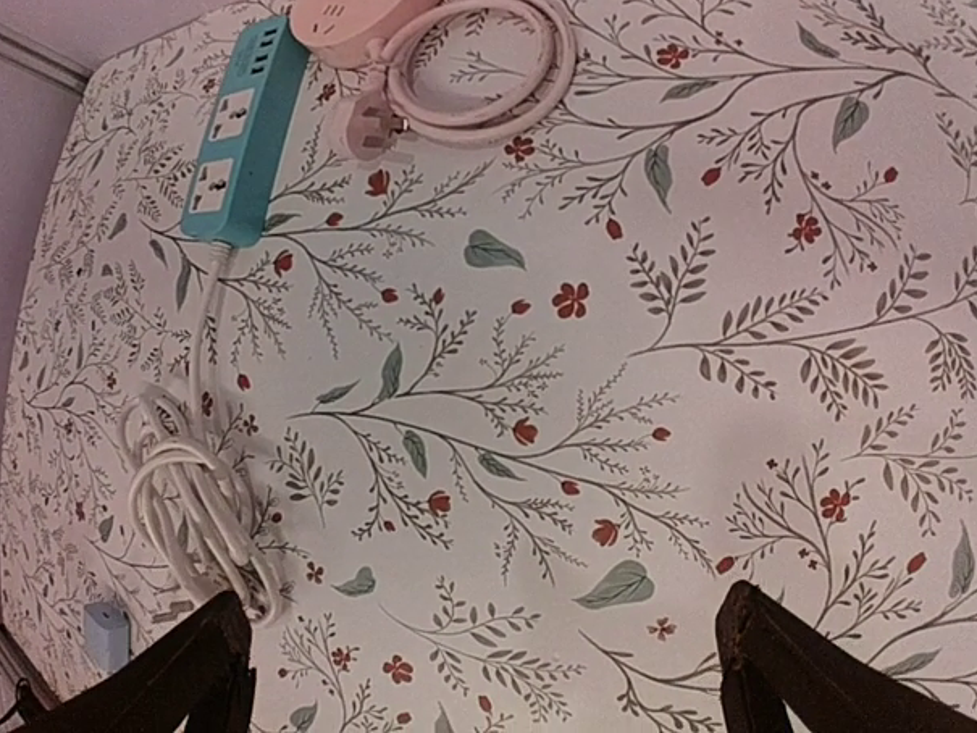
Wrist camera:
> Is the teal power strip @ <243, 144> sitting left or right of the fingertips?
That's left.
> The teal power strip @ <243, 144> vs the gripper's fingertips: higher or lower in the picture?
In the picture, the teal power strip @ <243, 144> appears higher than the gripper's fingertips.
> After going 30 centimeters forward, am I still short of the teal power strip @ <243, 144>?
No.
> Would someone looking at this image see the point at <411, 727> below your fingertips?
Yes.
